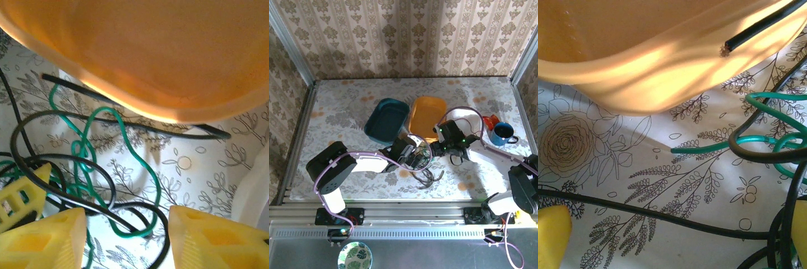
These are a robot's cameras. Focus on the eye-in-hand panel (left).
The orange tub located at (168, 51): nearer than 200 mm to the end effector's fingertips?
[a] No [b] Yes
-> b
